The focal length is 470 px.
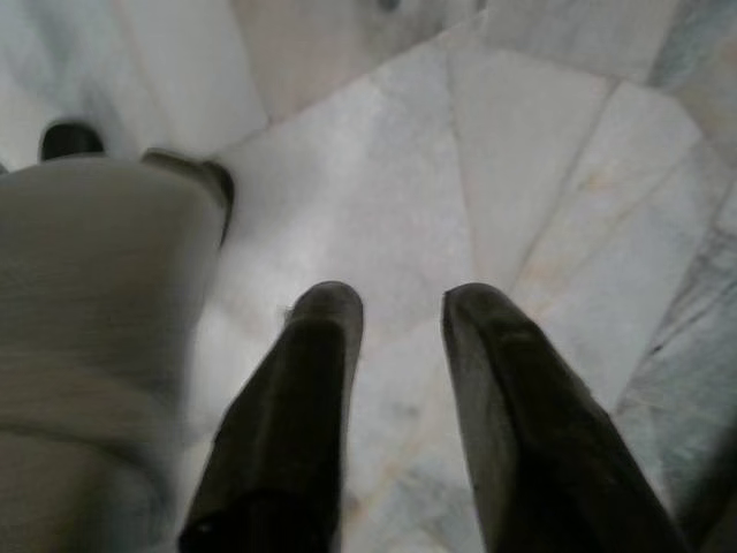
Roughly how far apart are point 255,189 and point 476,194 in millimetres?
293

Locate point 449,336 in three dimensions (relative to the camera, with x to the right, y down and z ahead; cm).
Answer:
(1.6, 1.4, 9.6)

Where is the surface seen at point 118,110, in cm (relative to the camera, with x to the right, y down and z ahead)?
(-29.3, -18.6, 53.5)

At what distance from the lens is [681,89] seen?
2.129 ft

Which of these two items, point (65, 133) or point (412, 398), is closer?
point (65, 133)

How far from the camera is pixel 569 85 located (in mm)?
616

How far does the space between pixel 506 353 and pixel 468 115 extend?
584mm

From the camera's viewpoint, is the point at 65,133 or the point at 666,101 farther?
the point at 666,101

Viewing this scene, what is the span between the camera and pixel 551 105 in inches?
24.38

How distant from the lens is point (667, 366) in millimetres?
763

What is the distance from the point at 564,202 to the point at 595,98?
0.467ft

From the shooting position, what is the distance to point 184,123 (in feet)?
1.806

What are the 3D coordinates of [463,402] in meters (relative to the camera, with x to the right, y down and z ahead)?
(0.017, 0.025, 0.088)

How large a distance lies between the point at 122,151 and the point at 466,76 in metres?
0.430

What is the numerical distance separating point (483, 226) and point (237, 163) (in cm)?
33.7

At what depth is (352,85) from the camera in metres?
0.568

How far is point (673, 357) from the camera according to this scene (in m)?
0.759

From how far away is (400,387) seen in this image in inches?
27.64

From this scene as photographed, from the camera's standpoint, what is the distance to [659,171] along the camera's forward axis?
68.0 centimetres

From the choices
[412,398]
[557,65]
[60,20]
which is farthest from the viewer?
[412,398]

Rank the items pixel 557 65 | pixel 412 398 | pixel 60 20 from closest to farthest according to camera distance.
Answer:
pixel 60 20
pixel 557 65
pixel 412 398

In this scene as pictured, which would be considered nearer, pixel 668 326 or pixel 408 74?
pixel 408 74

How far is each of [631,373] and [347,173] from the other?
22.61 inches
